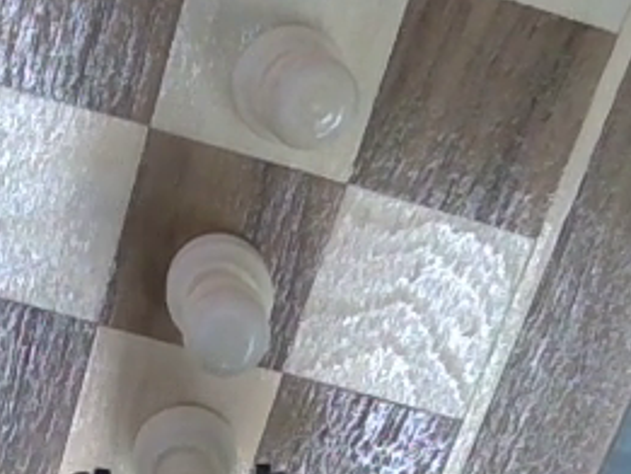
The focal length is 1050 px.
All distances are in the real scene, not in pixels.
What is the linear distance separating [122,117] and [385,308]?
0.049m

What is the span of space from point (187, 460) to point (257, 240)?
34 mm

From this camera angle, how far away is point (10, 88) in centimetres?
14.7

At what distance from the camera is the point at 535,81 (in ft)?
0.515

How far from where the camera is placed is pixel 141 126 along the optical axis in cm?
15.1

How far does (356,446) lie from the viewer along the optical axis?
0.545 feet

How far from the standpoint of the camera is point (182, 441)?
0.156m

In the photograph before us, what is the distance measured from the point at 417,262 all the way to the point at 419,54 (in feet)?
0.099

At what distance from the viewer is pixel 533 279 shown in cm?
16.4

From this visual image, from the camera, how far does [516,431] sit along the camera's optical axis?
169 millimetres

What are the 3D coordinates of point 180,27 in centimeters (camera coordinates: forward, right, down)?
(14.9, -1.9, -2.9)

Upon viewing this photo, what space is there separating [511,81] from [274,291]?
0.148 ft

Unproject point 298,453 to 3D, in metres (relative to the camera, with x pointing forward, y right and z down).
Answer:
(0.165, -0.003, 0.035)

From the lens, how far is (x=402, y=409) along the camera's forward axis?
166 mm

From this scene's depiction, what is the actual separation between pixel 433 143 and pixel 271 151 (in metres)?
0.024

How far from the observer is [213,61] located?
0.151 meters

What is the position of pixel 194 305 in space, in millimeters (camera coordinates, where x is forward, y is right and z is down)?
(144, -17, 10)

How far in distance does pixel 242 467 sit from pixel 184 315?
0.108ft
